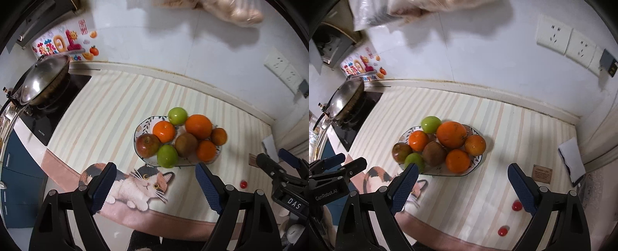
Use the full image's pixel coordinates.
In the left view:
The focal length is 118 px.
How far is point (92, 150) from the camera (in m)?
0.343
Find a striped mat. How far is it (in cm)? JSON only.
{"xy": [108, 108], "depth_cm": 41.2}
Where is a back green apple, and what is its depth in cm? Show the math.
Location: (178, 115)
Edges: (167, 116), (187, 116)
Size in the image = 187 − 167 = 20 px
Physical size ≈ 5.9 cm
Depth = focal length × physical size ÷ size in the image = 118 × 5.9 ÷ 20 = 34.8 cm
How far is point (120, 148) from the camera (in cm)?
35.0
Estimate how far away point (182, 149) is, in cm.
29.7
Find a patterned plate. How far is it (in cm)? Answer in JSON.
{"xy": [140, 126], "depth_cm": 35.5}
